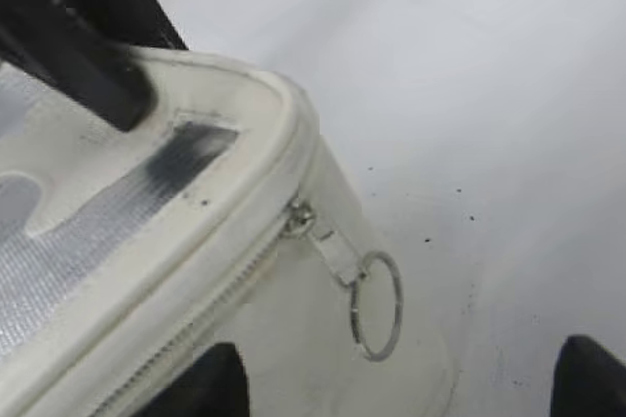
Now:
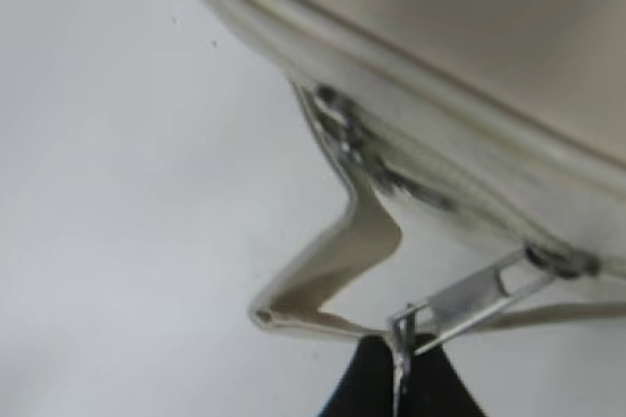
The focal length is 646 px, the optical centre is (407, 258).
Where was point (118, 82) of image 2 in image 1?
out of view
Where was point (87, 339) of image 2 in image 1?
out of view
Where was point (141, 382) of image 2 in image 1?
out of view
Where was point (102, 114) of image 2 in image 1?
out of view
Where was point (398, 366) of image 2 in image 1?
on the gripper
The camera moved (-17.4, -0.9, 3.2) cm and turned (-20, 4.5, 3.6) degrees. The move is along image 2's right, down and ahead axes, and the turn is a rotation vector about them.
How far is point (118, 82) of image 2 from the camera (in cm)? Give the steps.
Same point in image 1: out of view, so can't triangulate
Estimated depth ≈ 24.5 cm
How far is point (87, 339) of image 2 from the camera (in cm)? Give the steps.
Same point in image 1: out of view, so can't triangulate
Estimated depth ≈ 23.4 cm
